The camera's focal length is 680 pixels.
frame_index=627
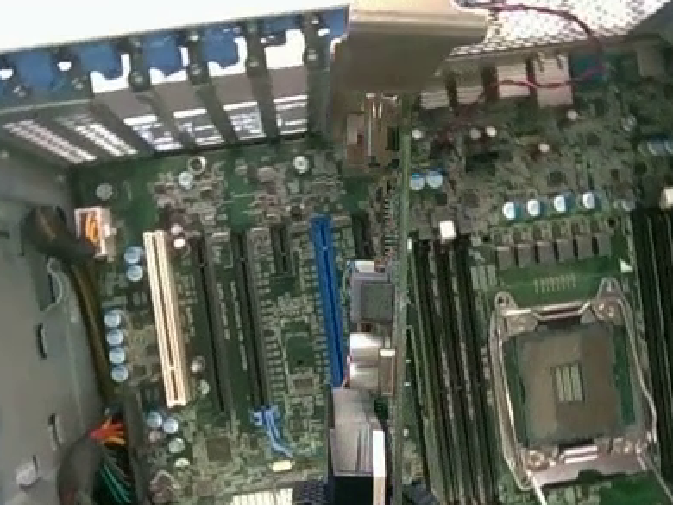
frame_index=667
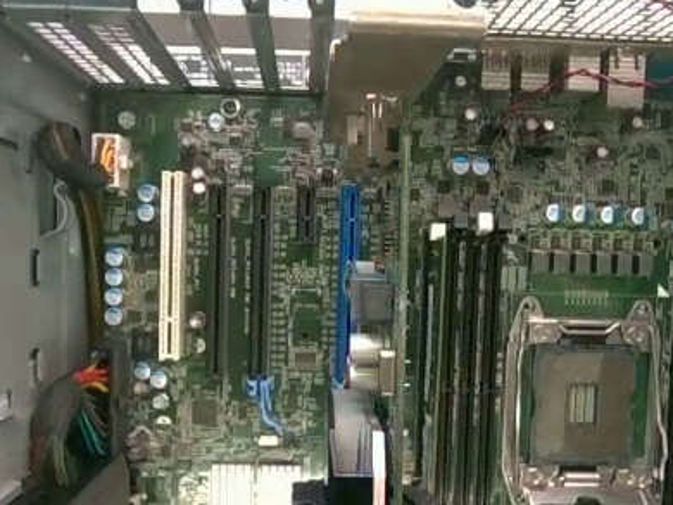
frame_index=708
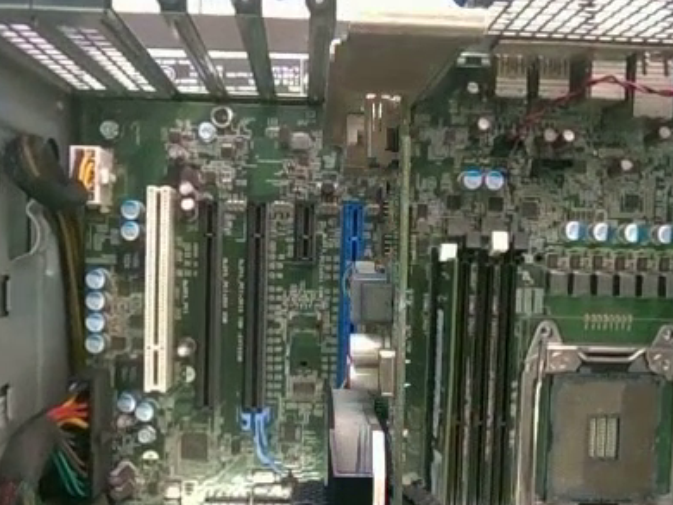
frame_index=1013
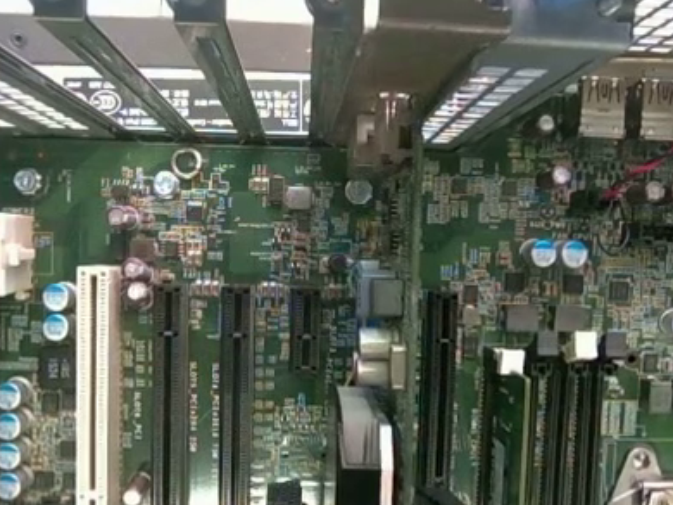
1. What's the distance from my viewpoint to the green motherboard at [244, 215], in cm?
about 20.9 cm
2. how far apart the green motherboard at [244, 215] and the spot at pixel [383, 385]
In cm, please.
about 7.9 cm
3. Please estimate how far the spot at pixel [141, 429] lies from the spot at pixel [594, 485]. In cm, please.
about 14.2 cm
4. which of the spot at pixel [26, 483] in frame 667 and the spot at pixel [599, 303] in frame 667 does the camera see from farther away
the spot at pixel [599, 303] in frame 667
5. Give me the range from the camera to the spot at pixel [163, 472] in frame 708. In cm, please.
about 29.3 cm
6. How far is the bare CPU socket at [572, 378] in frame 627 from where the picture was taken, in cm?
about 34.8 cm
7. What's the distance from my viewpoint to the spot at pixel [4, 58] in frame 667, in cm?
about 23.0 cm
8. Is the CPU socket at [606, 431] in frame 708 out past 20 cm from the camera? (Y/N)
Y
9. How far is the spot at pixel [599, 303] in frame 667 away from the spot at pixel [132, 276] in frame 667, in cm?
about 22.4 cm
